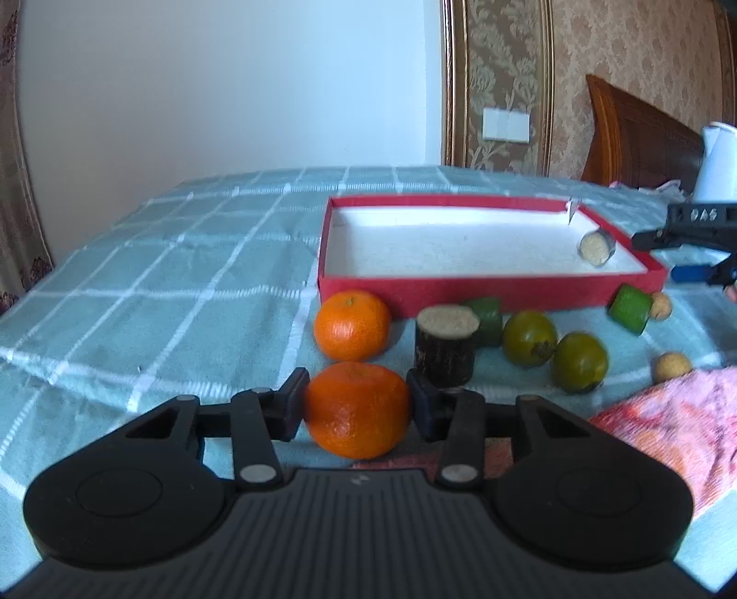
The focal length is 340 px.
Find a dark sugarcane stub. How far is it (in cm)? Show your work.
Pixel: (443, 329)
Edges: (415, 344), (475, 347)
Size in the image = sqrt((475 - 415)^2 + (347 - 344)^2) = 60 px
True size ≈ 3.1 cm
Distance from the camera = focal length * true size / size in the image = 340 * 3.1 / 60 = 17.6 cm
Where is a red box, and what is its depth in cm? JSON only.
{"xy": [420, 252], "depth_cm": 31.9}
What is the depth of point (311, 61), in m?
0.738
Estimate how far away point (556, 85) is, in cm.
86.6
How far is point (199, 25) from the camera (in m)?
0.613
